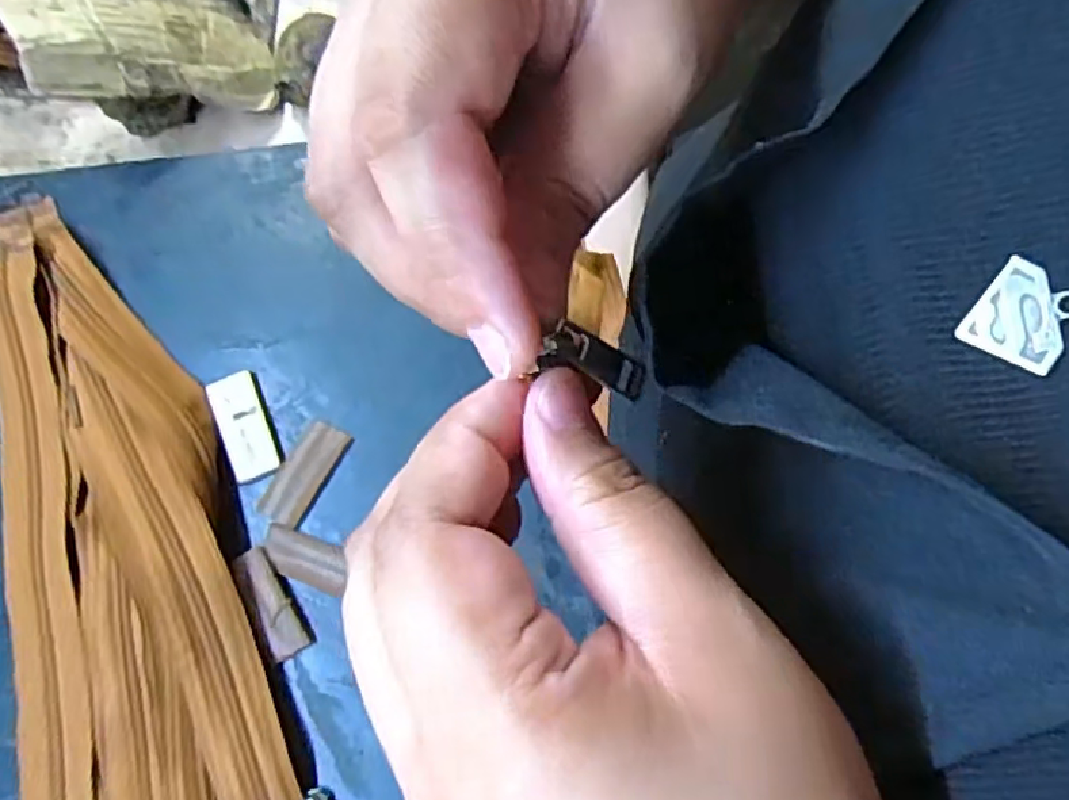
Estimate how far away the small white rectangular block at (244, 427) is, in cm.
36.3
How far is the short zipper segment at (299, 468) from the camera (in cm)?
36.1
